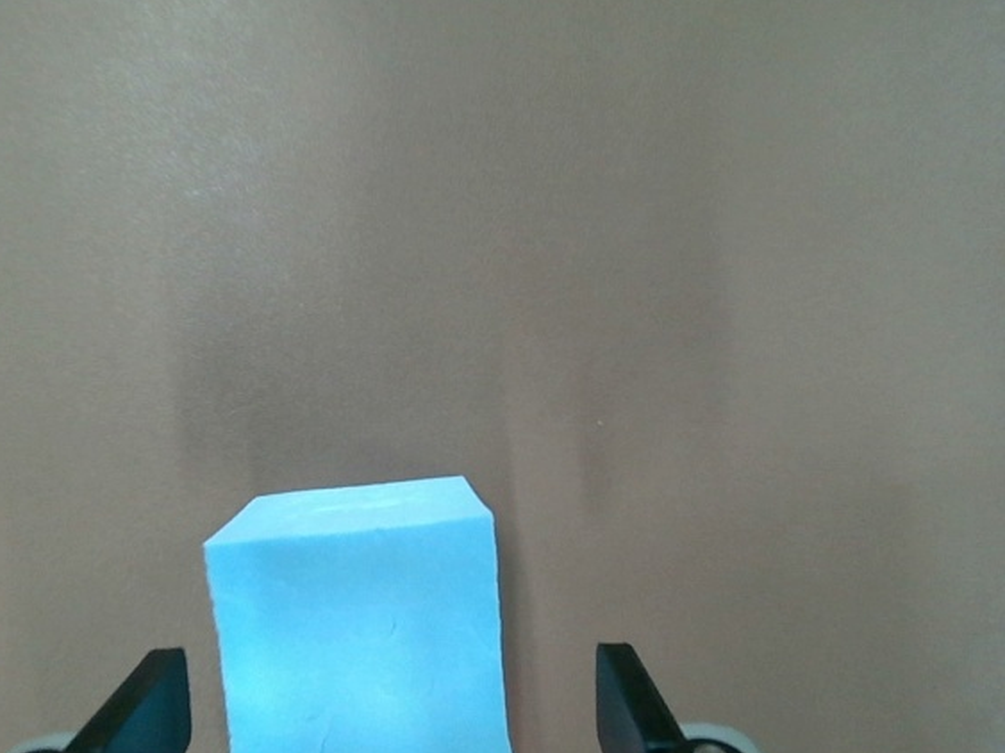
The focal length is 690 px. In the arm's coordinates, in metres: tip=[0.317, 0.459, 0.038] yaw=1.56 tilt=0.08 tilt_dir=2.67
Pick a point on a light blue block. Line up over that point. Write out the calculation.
Light blue block: at (357, 661)
Where the gripper would land: (392, 657)
Offset right in the picture: about -0.007 m
Offset up in the picture: about 0.008 m
Picture right, in the arm's axes = (cos(yaw), sin(yaw)) = (cos(1.56), sin(1.56)) = (0.011, 1.000)
Picture up, in the arm's axes = (-sin(yaw), cos(yaw)) = (-1.000, 0.011)
Move = offset right * picture right + offset up * picture up = -0.007 * (0.011, 1.000) + 0.008 * (-1.000, 0.011) = (-0.008, -0.007) m
Goal = tip + move = (0.317, 0.459) + (-0.008, -0.007) = (0.309, 0.452) m
Distance to move = sqrt((-0.008)^2 + (-0.007)^2) = 0.011 m
Lined up already (within 0.02 m)? 0.011 < 0.02, so yes
